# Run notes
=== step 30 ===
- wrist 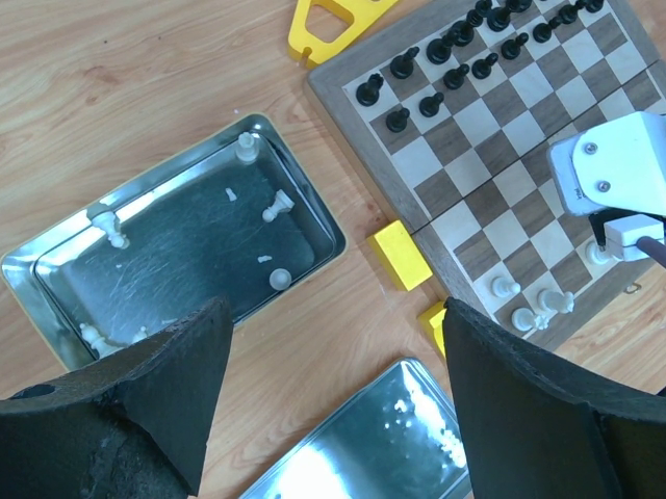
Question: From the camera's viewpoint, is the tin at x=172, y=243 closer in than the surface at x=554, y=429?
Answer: no

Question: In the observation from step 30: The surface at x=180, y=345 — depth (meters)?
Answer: 0.101 metres

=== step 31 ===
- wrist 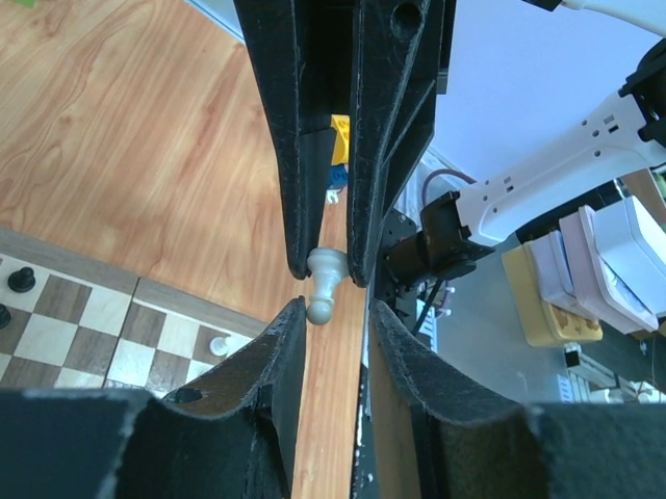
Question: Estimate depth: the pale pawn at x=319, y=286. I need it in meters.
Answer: 0.146 metres

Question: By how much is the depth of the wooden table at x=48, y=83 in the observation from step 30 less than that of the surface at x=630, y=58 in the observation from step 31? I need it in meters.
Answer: 0.341 metres

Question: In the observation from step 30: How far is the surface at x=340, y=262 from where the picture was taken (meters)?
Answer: 0.355 metres

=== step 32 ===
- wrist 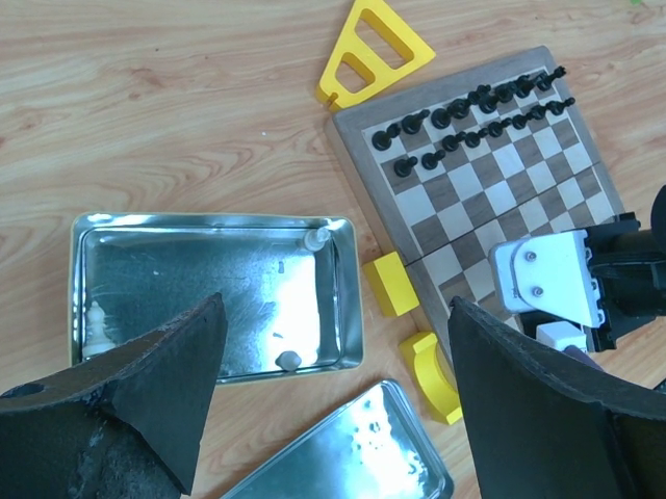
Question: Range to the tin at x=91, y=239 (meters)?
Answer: 0.320 metres

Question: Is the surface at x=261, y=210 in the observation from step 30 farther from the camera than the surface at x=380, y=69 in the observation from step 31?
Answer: yes

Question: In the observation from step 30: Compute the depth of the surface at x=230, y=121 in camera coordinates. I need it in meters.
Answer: 0.346 metres

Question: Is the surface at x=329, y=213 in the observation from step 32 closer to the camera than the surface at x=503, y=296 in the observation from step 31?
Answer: yes

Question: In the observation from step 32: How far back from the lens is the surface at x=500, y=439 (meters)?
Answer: 0.101 metres

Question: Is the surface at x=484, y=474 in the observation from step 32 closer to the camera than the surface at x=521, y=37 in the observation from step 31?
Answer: yes

